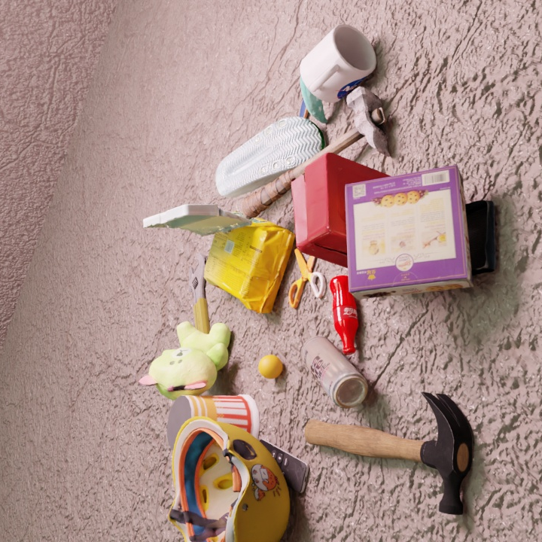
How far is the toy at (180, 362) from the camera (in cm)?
128.2
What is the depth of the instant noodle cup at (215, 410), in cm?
119.5
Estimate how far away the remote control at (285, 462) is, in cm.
109.7
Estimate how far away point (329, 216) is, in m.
0.907
